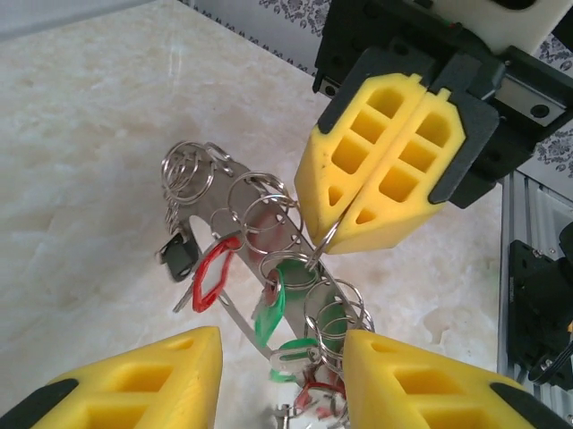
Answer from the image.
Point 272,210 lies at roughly 13.4 cm from the camera.
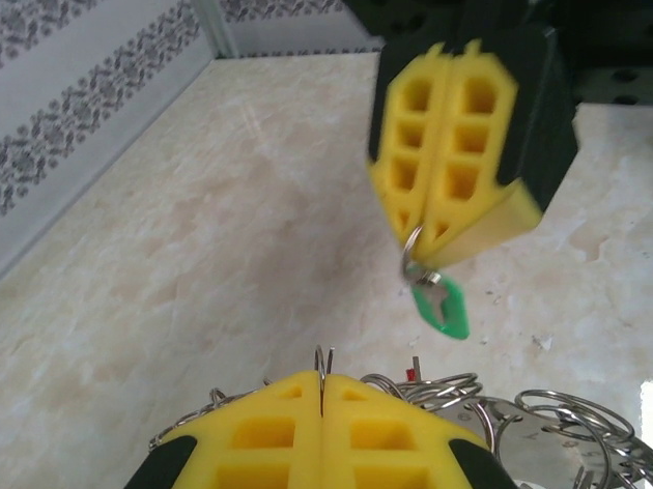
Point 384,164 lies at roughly 13.2 cm from the camera.
